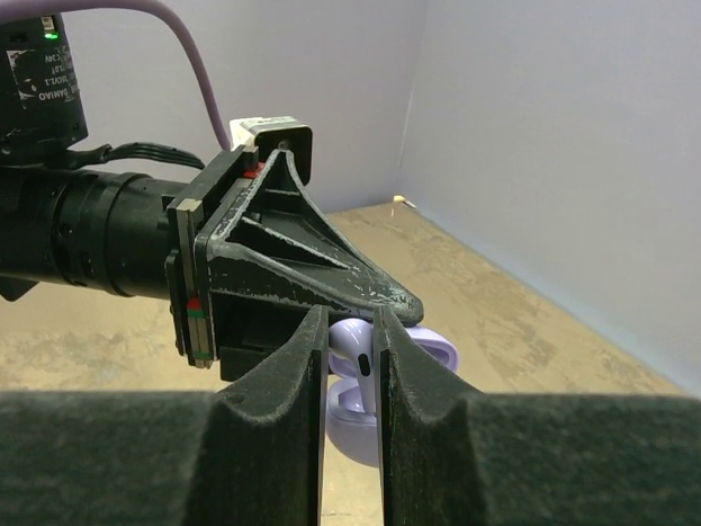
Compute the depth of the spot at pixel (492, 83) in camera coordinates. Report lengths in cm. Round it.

It's about 67 centimeters away.

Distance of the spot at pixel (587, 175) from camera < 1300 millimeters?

yes

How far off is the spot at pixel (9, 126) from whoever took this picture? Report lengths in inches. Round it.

7 inches or so.

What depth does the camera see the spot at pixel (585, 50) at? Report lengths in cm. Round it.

Its depth is about 54 centimeters.

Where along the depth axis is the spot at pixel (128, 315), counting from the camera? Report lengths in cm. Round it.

About 53 centimeters.

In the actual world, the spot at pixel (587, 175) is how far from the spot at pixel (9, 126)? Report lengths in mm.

My estimate is 604 millimeters.

